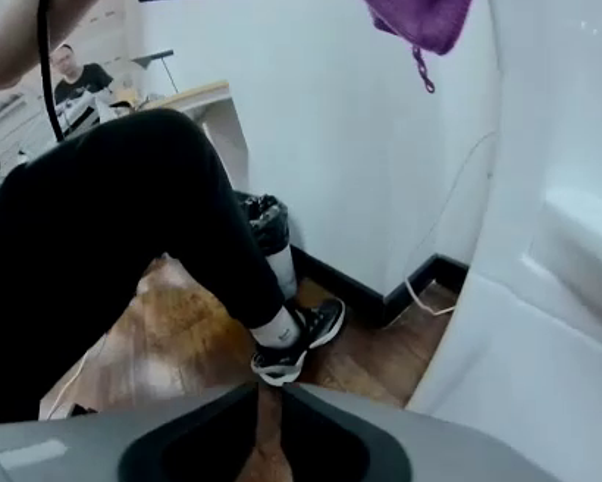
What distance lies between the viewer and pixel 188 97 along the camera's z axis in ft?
2.742

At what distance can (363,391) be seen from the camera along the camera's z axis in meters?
0.414

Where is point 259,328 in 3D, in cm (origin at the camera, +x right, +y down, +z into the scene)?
(-8.2, 17.4, 41.2)

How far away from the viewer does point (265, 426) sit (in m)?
0.361

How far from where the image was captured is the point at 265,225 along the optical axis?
0.565 m

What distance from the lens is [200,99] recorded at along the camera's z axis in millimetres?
872

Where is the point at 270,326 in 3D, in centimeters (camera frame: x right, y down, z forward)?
(-5.9, 17.2, 41.8)

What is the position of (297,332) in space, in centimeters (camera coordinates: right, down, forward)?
(-0.5, 21.0, 47.9)

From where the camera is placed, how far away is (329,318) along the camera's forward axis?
1.842ft

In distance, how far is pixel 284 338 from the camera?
447 mm

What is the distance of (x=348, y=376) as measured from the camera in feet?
1.472

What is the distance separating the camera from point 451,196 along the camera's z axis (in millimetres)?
499
